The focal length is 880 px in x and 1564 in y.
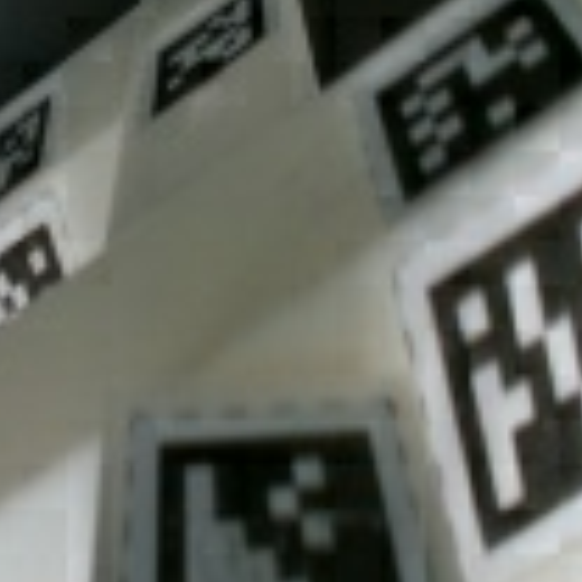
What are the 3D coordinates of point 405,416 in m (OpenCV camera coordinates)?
(0.010, 0.006, 0.081)

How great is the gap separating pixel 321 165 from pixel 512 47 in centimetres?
2.1

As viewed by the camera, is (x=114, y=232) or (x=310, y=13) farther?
(x=310, y=13)

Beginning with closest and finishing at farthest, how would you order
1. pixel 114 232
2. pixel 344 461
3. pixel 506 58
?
pixel 344 461 → pixel 506 58 → pixel 114 232

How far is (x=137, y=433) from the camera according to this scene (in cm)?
7.7

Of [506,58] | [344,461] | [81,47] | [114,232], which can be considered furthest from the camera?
[81,47]

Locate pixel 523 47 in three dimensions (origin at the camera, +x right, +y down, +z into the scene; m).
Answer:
(0.025, -0.015, 0.096)

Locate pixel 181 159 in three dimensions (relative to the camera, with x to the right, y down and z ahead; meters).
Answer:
(-0.015, -0.010, 0.123)

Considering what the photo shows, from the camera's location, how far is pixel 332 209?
0.094 meters

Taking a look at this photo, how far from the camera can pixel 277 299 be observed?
0.089 m

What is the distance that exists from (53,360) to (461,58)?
0.050m

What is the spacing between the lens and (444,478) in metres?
0.093

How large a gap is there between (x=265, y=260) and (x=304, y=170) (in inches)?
0.40

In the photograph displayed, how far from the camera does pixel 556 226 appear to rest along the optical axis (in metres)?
0.087

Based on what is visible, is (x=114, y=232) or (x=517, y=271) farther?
(x=114, y=232)

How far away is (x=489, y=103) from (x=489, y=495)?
0.023m

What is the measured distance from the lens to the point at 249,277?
3.68 inches

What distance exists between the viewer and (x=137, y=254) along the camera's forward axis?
0.106m

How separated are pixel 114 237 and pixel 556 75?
0.056m

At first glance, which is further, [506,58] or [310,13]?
[310,13]

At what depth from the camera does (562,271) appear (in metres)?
0.088

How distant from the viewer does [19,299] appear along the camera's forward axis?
156 mm

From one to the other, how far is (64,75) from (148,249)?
0.077m
